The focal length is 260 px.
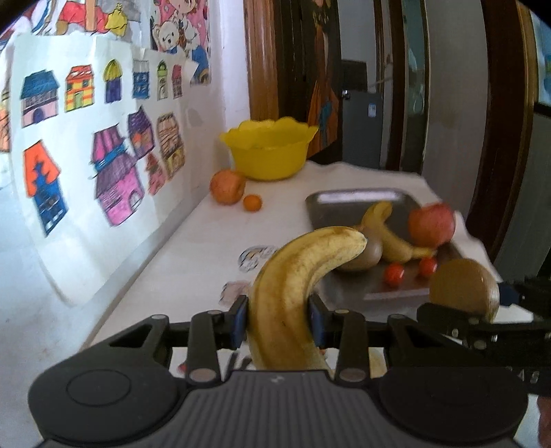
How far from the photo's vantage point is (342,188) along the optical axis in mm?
515

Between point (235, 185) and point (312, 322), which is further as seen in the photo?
point (235, 185)

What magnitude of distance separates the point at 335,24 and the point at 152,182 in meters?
1.46

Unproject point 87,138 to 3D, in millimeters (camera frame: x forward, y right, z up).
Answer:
(190, -194, 103)

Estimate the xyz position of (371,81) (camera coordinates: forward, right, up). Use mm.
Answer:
(1966, 871, 1488)

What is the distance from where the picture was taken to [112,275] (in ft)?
0.82

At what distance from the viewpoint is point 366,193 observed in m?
0.45

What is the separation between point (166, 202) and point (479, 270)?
38.5 cm

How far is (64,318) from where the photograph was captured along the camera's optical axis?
17.1 cm

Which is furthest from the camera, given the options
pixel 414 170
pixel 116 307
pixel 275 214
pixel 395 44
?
pixel 414 170

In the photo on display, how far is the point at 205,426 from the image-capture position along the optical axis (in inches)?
1.62

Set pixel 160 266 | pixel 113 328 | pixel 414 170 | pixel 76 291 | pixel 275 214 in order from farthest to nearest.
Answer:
pixel 414 170 → pixel 275 214 → pixel 160 266 → pixel 113 328 → pixel 76 291

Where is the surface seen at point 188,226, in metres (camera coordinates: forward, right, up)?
(0.395, -0.145, 0.021)

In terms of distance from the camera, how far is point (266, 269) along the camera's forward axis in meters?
0.15

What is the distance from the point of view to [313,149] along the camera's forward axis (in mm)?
1072

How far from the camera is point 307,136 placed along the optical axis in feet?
1.80

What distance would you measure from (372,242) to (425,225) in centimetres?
8.5

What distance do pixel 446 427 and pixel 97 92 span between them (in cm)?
33.4

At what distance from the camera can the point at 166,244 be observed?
1.154 feet

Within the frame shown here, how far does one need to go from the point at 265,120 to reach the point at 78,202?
529 millimetres

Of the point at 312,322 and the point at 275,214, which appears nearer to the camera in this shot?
the point at 312,322

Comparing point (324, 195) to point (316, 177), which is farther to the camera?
point (316, 177)
